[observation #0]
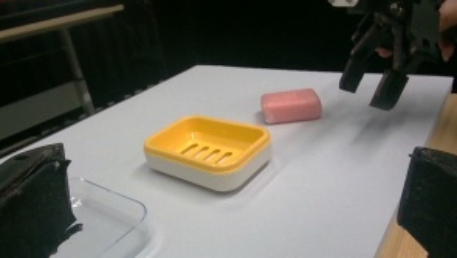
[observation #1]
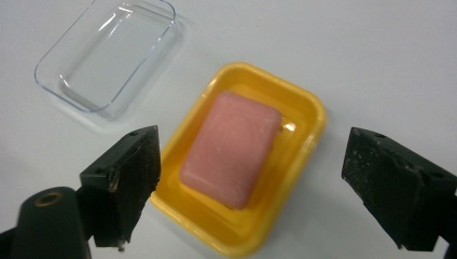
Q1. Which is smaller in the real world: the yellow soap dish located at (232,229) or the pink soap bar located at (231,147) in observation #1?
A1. The pink soap bar

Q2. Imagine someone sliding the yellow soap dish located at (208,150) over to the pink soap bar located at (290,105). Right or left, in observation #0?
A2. Right

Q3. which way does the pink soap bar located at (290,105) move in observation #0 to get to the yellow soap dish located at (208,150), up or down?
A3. Down

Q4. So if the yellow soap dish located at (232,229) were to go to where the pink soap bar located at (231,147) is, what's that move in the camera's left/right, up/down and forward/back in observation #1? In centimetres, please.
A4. Left 0.1cm, up 5.8cm and back 0.3cm

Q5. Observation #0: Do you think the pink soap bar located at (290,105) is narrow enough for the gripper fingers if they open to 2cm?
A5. No

